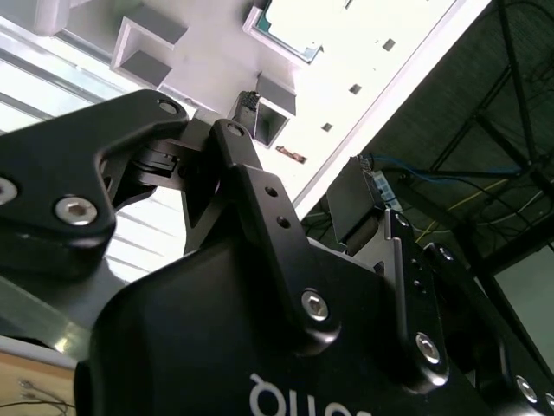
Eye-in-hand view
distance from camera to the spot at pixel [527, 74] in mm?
Estimated at 1060 millimetres.
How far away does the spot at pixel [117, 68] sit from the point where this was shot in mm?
Close to 228 millimetres.
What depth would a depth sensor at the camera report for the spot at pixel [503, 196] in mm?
1346 millimetres, roughly.
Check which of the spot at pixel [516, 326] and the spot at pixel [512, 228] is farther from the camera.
It would be the spot at pixel [512, 228].
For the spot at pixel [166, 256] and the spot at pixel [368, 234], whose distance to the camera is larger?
My answer is the spot at pixel [166, 256].
